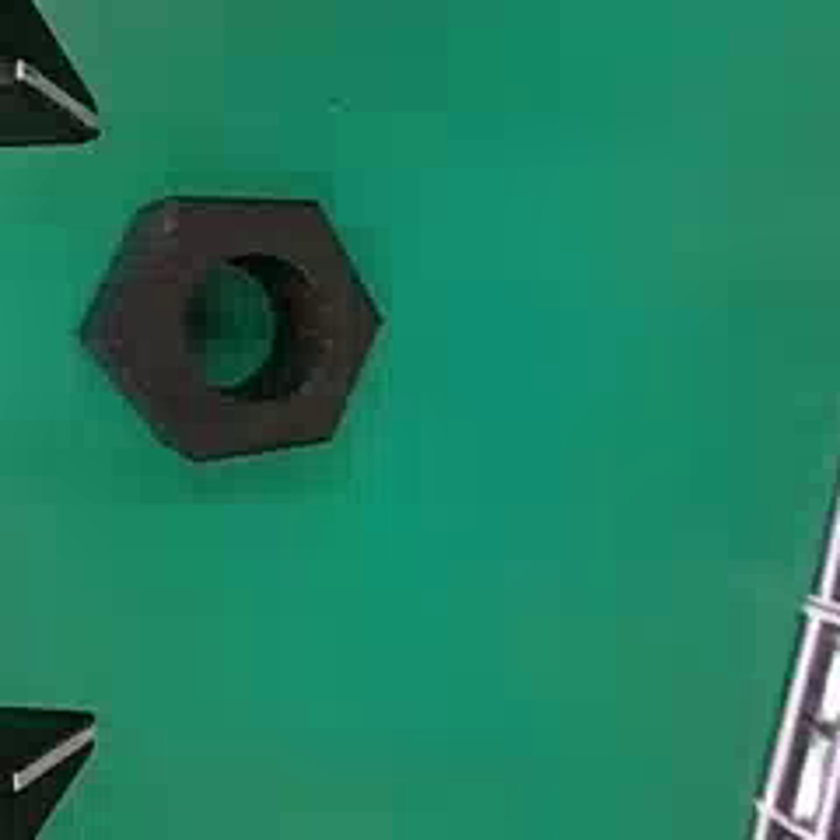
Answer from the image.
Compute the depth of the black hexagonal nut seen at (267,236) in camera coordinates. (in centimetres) The depth is 25.4 centimetres.
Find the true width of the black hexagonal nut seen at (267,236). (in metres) 0.091 metres
